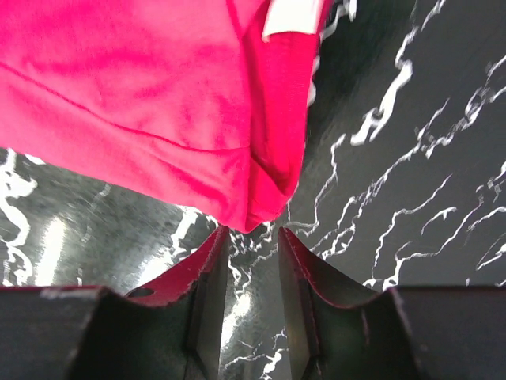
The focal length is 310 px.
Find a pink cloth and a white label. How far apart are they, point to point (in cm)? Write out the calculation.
Pink cloth: pixel (162, 99), depth ≈ 17.7 cm
White label: pixel (297, 16), depth ≈ 14.9 cm
Offset across the image ≈ 8.1 cm
Depth offset = 17.7 − 14.9 = 2.8 cm
Total distance = √(offset across the image² + depth offset²) = √(8.1² + 2.8²) = 8.6 cm
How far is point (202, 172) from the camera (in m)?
0.190
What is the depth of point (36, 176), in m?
0.209
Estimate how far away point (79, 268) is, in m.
0.243
